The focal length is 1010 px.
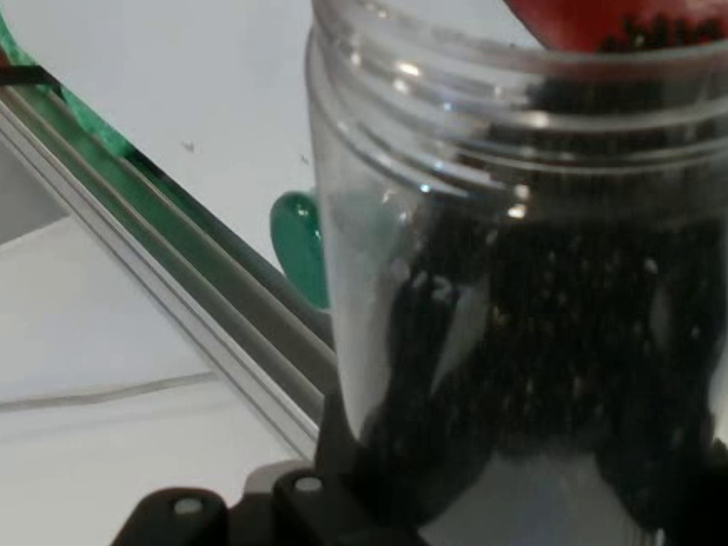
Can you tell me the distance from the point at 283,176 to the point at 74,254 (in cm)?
43.0

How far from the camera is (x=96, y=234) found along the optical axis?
0.865m

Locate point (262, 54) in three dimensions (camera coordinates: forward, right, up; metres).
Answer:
(0.468, -0.047, 0.102)

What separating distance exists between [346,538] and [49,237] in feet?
2.714

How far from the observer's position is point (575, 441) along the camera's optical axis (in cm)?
13.4

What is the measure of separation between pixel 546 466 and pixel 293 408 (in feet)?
1.716

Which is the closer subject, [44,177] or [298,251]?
[298,251]

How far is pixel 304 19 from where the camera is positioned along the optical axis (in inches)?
16.80

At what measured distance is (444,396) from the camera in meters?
0.137

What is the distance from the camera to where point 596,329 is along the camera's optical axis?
0.129 m

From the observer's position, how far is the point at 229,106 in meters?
0.518

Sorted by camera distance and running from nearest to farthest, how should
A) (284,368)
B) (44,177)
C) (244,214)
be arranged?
(244,214)
(284,368)
(44,177)

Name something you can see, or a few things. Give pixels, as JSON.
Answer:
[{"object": "jar", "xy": [561, 244]}]

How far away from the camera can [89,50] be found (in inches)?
25.50

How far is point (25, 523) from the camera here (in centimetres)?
66.7

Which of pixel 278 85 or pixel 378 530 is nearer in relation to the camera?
pixel 378 530

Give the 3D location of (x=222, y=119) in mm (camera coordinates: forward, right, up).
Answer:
(530, -75, 82)

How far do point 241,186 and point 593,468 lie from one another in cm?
42.6
